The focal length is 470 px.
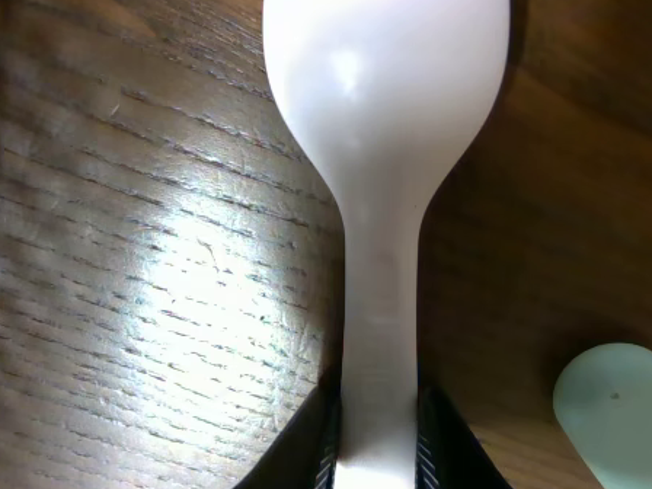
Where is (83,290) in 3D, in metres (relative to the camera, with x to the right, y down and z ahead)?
(-0.046, 0.009, 0.094)

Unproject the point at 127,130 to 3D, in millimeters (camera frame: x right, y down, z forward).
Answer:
(-33, -19, 82)

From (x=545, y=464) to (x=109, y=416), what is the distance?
0.094m

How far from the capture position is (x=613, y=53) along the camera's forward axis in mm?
68

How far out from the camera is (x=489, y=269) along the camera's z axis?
83mm

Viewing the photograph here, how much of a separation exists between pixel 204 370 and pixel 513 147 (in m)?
0.072

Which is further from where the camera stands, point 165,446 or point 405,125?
point 165,446

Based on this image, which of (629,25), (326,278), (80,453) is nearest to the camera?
(629,25)

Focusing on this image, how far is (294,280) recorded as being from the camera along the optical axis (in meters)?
0.088

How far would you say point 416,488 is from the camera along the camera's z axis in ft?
0.306

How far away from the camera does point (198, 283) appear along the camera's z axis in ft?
0.297

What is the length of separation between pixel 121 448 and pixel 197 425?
0.019m

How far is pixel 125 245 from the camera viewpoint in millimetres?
89

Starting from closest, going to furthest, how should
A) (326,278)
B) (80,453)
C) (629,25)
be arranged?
1. (629,25)
2. (326,278)
3. (80,453)

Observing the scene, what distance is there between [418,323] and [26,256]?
2.91 inches

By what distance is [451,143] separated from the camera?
73 millimetres

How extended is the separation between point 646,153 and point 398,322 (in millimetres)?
50

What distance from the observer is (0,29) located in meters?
0.078

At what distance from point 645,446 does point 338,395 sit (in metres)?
0.062

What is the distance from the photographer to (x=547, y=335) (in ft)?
0.283

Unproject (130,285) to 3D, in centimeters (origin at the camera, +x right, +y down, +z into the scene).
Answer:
(-3.6, 0.8, 9.2)

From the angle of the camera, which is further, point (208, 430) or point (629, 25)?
point (208, 430)

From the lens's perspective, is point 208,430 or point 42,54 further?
point 208,430
